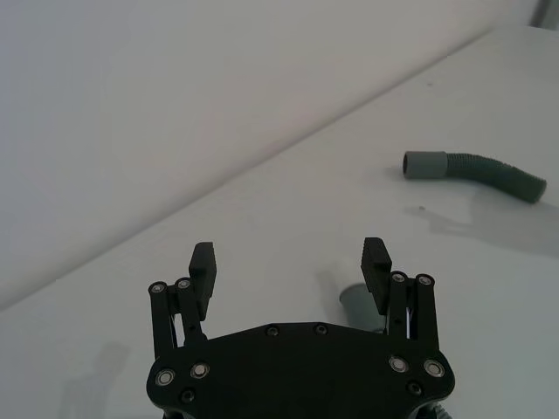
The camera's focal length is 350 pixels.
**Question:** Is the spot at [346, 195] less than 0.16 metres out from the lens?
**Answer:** no

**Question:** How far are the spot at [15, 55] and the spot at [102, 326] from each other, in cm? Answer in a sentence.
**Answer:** The straight-line distance between the spot at [15, 55] and the spot at [102, 326] is 18.0 centimetres.

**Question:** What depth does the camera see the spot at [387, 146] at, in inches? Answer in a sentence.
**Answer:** The depth of the spot at [387, 146] is 16.6 inches.

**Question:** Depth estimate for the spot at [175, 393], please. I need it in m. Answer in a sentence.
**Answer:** In camera coordinates, the spot at [175, 393] has a depth of 0.094 metres.

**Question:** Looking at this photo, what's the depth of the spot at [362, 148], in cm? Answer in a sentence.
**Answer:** From the lens, the spot at [362, 148] is about 41.4 centimetres away.

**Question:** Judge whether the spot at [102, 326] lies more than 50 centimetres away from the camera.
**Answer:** no

